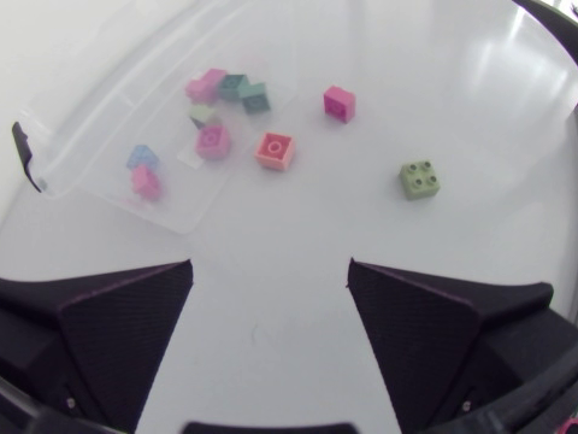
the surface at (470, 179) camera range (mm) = 247
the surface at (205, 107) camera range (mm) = 195
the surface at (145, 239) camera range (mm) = 281
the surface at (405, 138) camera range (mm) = 277
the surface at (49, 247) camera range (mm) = 303
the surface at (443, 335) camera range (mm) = 53
